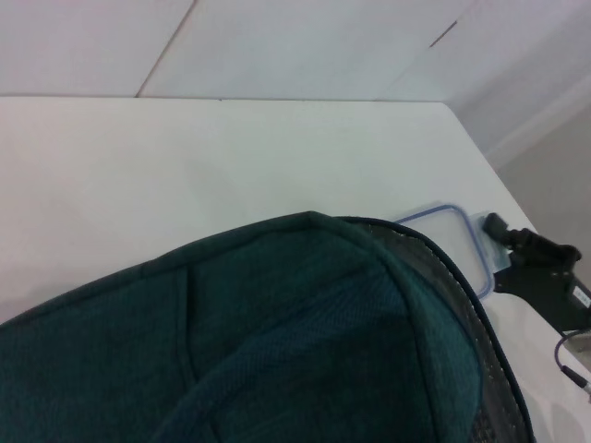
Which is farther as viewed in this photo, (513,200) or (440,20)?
(513,200)

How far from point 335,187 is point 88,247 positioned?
0.309 m

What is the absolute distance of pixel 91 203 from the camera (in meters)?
0.424

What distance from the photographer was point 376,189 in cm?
68.5

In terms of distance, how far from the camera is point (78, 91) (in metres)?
0.463

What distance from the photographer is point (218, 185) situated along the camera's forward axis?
517 mm

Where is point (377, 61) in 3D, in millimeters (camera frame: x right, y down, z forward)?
(105, -196, 679)

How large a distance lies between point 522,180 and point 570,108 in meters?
0.264

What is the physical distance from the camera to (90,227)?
412mm

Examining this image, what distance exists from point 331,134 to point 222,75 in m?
0.187

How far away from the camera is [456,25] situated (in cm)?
68.5

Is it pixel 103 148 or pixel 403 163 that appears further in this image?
pixel 403 163

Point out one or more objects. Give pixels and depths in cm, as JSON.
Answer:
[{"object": "pale panelled wall", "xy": [277, 45], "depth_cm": 54.2}]

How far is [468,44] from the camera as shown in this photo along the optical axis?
0.759 meters

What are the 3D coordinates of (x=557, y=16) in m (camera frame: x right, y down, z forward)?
(0.377, -0.294, 0.800)

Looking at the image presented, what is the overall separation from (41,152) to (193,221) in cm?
12.7

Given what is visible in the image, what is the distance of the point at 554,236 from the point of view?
1.562m

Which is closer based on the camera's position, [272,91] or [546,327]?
[272,91]
